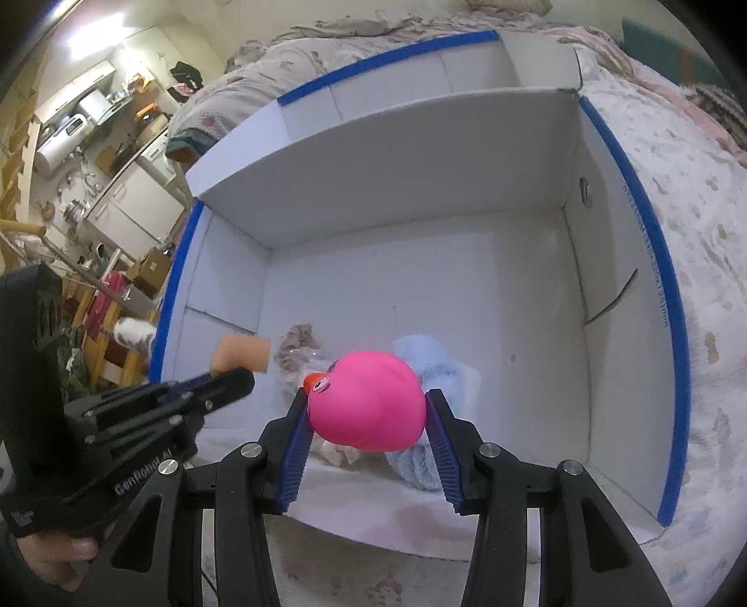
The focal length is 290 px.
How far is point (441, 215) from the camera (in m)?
0.247
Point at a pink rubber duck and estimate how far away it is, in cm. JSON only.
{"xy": [367, 403], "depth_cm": 9.5}
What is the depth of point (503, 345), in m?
0.199
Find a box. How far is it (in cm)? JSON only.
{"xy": [149, 272], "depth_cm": 160.1}
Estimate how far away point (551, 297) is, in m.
0.190
